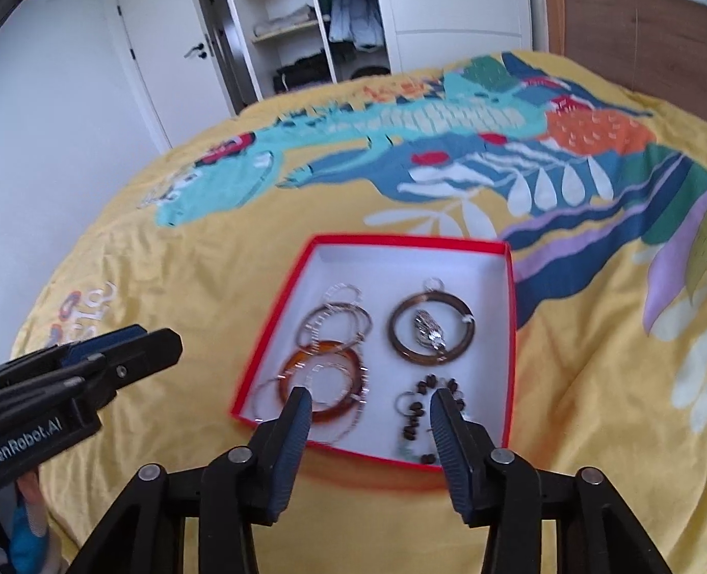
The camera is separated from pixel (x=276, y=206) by 46.5 centimetres.
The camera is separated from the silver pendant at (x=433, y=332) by 25.9 centimetres.
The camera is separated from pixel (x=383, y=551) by 14.5 centimetres.
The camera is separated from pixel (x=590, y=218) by 30.1 centimetres.
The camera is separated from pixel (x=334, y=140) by 60.7 centimetres.
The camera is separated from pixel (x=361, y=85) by 98.3 centimetres.
